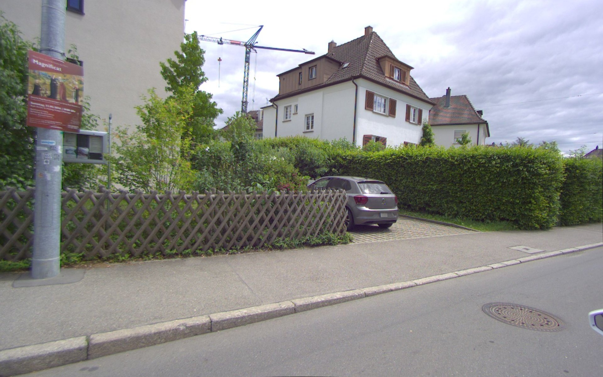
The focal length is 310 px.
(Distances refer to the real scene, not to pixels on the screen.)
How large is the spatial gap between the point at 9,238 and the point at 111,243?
1.14 meters

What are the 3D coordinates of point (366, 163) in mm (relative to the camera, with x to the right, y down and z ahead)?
(2956, -1246, 14460)

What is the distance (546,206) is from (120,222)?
42.7 ft

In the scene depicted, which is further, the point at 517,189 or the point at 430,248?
the point at 517,189

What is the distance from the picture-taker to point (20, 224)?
406 centimetres

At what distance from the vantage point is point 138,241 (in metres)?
4.80

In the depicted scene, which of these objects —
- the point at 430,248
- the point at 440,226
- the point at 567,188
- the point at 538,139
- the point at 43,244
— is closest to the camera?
the point at 43,244

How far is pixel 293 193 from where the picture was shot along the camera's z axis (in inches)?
277

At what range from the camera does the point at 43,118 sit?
3.76 meters

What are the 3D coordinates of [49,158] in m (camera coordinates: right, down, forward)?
(-3.16, -0.38, 3.83)

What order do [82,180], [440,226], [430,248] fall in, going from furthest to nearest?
[440,226] > [430,248] > [82,180]

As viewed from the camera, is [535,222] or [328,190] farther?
[535,222]

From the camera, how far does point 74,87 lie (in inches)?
158

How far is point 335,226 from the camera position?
6.89m

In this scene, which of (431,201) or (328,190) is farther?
(431,201)

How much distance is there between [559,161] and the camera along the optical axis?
432 inches

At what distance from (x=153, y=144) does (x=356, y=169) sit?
1113 centimetres

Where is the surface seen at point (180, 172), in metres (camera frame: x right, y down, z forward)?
(-2.14, -0.30, 5.37)

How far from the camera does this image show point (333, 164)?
648 inches

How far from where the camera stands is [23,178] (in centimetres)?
458

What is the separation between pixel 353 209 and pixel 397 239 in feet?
4.38

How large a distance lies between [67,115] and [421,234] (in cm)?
771

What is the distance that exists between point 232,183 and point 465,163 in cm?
895
